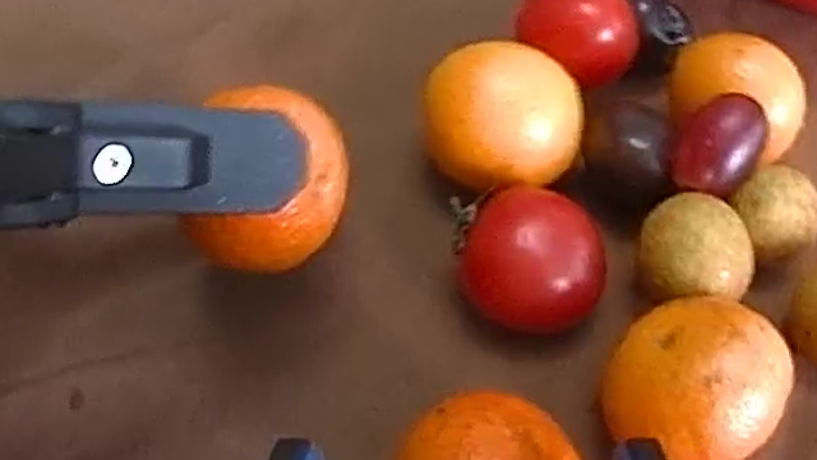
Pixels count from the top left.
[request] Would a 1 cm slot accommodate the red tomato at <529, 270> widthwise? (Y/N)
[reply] N
